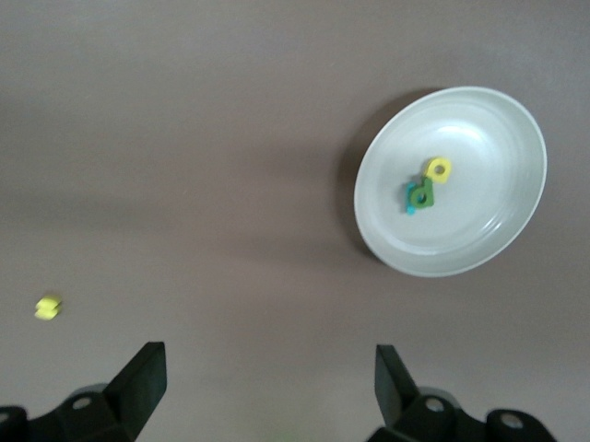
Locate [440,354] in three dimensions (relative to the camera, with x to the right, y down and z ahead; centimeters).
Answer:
(19.1, 17.7, 47.3)

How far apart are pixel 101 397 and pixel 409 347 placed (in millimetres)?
427

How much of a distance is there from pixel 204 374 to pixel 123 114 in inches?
12.76

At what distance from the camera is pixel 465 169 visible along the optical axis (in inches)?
14.72

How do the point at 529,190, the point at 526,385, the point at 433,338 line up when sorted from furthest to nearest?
1. the point at 526,385
2. the point at 433,338
3. the point at 529,190

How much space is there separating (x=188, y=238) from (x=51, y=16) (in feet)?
0.747

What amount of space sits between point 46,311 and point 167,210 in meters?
0.184

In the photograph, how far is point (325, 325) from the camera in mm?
441

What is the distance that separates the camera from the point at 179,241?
384 mm

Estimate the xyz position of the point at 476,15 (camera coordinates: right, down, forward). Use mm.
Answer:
(163, -190, 323)

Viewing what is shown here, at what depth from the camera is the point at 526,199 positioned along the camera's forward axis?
0.374 m

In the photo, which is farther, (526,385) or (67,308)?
(526,385)

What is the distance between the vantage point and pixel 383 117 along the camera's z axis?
1.151 ft

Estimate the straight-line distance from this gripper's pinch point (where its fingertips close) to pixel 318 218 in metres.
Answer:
0.234

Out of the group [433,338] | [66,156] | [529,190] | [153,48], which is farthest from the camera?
[433,338]

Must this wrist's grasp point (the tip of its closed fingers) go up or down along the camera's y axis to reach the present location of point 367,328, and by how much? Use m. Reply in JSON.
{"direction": "down", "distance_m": 0.073}

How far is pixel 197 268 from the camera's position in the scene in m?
0.398

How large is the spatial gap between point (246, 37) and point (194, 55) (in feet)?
0.163

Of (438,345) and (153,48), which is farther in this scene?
(438,345)

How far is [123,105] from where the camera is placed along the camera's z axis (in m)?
0.328

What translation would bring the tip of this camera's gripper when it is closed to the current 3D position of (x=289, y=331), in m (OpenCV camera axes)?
(0.002, 0.074, 0.276)

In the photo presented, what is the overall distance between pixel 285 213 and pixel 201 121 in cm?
12.4

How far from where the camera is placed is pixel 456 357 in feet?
1.566

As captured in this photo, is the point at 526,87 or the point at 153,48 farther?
the point at 526,87

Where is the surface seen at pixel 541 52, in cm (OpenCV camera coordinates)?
(23.5, -16.4, 33.9)

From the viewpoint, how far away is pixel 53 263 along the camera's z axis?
383mm

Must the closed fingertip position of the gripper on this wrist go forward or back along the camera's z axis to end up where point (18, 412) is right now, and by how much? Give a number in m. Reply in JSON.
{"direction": "back", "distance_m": 0.060}
